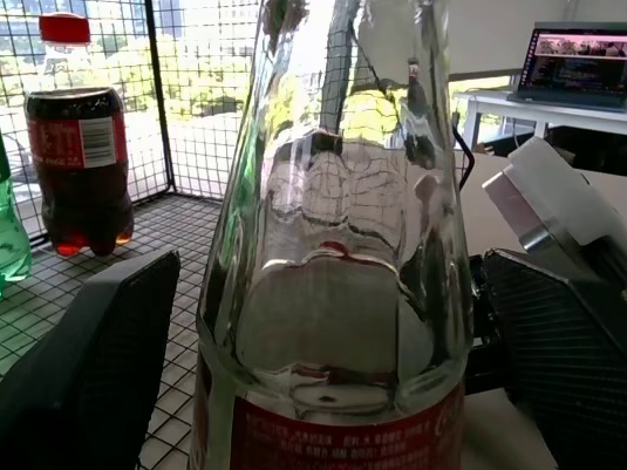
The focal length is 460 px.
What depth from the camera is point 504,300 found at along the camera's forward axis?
0.303 feet

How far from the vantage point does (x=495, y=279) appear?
9.7 centimetres

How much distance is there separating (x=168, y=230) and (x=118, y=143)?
92mm

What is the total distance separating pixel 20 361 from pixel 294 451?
0.041 m

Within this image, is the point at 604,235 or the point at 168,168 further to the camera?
the point at 168,168

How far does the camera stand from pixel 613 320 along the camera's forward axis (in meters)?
0.067

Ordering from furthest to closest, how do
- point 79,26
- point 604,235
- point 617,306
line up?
point 79,26 → point 604,235 → point 617,306

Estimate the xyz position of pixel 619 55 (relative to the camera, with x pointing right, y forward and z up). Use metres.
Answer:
(0.830, 1.285, 0.488)

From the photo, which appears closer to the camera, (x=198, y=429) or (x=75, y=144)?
(x=198, y=429)

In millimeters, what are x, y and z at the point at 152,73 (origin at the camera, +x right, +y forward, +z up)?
(-157, 444, 158)

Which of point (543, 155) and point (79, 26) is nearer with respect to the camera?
point (543, 155)

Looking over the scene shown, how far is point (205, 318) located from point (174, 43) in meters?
0.420

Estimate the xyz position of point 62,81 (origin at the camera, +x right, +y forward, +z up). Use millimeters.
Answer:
(-163, 292, 100)

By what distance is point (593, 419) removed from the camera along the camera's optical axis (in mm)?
69

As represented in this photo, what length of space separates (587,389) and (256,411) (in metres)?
0.050

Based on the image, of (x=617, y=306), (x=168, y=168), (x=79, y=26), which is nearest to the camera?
(x=617, y=306)

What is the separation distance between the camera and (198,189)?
0.466 m

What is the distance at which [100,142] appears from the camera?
0.992 feet

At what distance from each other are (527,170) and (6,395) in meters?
0.149

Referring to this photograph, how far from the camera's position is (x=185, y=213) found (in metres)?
0.416

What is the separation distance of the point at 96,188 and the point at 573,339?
0.310 m

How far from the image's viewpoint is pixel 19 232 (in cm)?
28.5

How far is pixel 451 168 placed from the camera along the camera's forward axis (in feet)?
0.261
